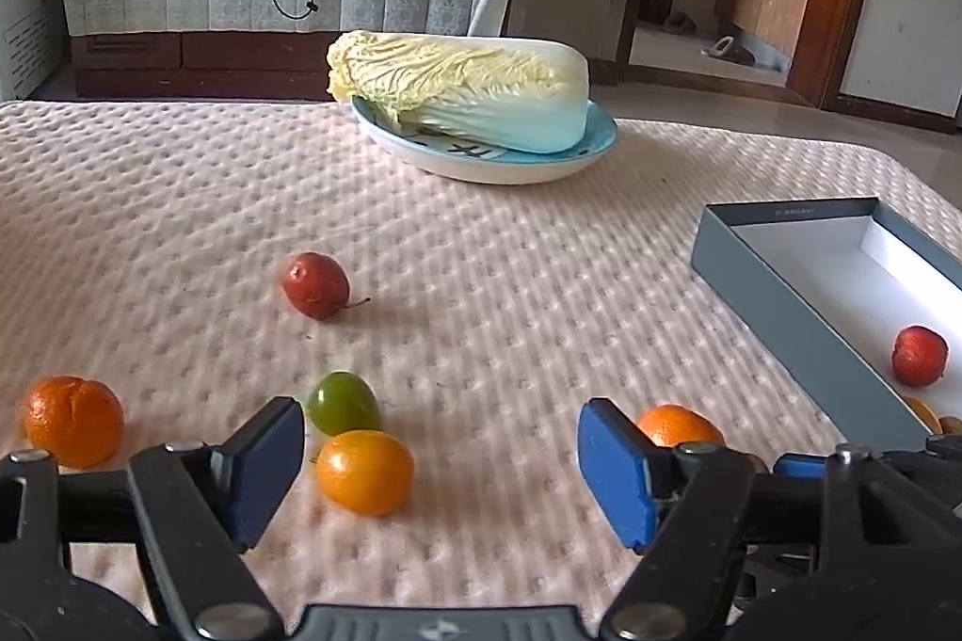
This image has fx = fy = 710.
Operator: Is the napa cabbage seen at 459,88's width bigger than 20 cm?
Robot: No.
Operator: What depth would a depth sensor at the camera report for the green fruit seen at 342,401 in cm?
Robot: Roughly 26.6 cm.
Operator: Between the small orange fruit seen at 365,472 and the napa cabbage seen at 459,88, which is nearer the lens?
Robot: The small orange fruit.
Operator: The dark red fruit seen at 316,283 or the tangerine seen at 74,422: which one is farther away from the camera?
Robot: The dark red fruit.
